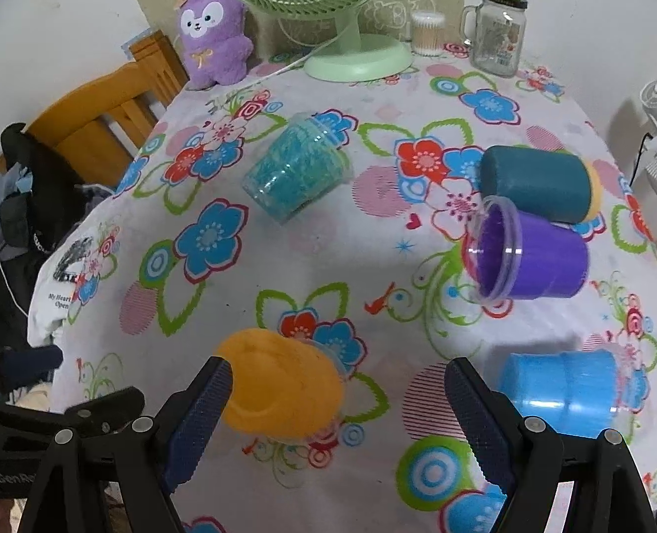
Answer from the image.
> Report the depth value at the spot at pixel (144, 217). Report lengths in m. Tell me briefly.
From the lens, the spot at pixel (144, 217) is about 0.328 metres away.
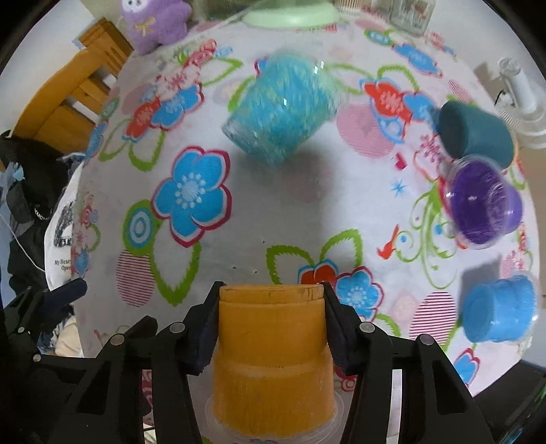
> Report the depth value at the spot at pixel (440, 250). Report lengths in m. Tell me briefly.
From the lens, the spot at pixel (440, 250) is about 0.143 metres away.
